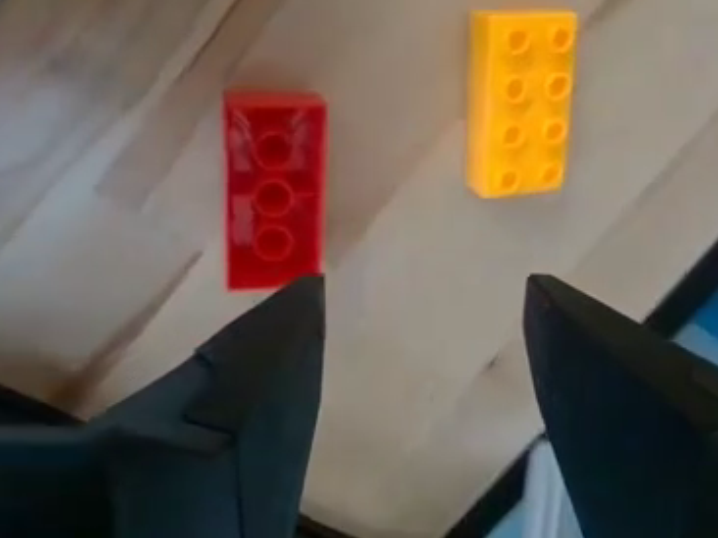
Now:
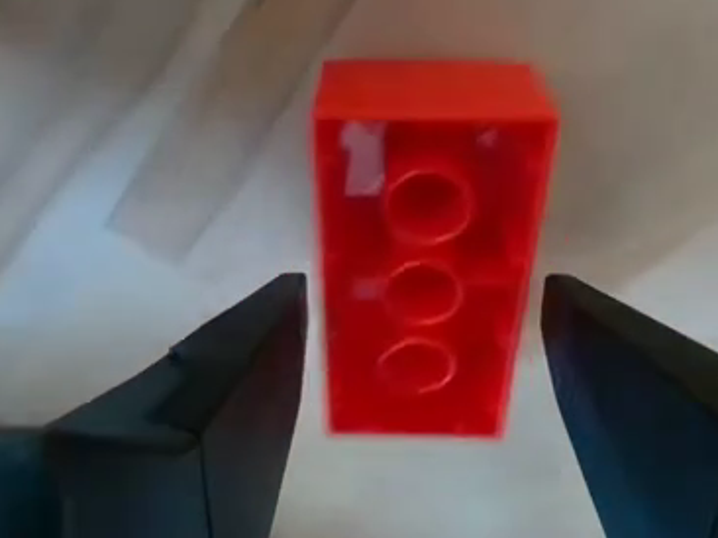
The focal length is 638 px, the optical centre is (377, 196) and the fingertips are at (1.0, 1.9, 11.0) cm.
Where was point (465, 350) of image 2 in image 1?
[297, 232]
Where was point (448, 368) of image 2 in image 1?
[289, 242]
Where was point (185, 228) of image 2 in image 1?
[141, 190]
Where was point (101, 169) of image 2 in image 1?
[94, 156]
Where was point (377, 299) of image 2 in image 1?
[257, 200]
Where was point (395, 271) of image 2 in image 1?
[265, 184]
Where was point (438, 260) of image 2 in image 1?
[279, 179]
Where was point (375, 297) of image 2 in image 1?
[256, 199]
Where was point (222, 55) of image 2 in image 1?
[171, 90]
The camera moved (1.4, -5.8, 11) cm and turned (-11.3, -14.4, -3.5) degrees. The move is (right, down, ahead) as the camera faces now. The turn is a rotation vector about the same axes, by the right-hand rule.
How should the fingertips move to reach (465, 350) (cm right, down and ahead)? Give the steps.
Match in image 1: (297, 232)
Lens distortion: small
With the camera's turn undone = (297, 232) rotated by (11.3, 14.4, 3.5) degrees = (460, 105)
Parallax in y = 105 - 350 = -245 px
Pixels from centre = 105 - 196 = -91 px
Depth = (focal length * move down - pixels from centre * move ahead) / parallax = (638 * (-5.8) - (-91) * 11) / (-245) = (-3700.4 - (-1001)) / (-245) = -2699.4 / (-245) = 11.0 cm
Right of the camera = (x - centre x) * depth / focal length = (465 - 377) * 11.0 / 638 = 1.5 cm
Down from the camera = (y - centre y) * depth / focal length = (350 - 196) * 11.0 / 638 = 2.7 cm
Offset = (right, down, depth) - fingertips = (1.5, 2.7, 11.0) - (1.0, 1.9, 11.0) = (0.5, 0.8, 0.0) cm
Is that point where the fingertips would close? yes
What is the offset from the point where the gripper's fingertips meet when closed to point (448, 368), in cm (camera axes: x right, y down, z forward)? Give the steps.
Match in image 1: (289, 242)
Lens distortion: small
With the camera's turn undone = (289, 242) rotated by (11.3, 14.4, 3.5) degrees = (452, 115)
Parallax in y = 115 - 368 = -253 px
Pixels from centre = 115 - 196 = -81 px
Depth = (focal length * move down - pixels from centre * move ahead) / parallax = (638 * (-5.8) - (-81) * 11) / (-253) = (-3700.4 - (-891)) / (-253) = -2809.4 / (-253) = 11.1 cm
Right of the camera = (x - centre x) * depth / focal length = (448 - 377) * 11.1 / 638 = 1.2 cm
Down from the camera = (y - centre y) * depth / focal length = (368 - 196) * 11.1 / 638 = 3.0 cm
Offset = (right, down, depth) - fingertips = (1.2, 3.0, 11.1) - (1.0, 1.9, 11.0) = (0.2, 1.1, 0.1) cm
Is that point where the fingertips would close? maybe
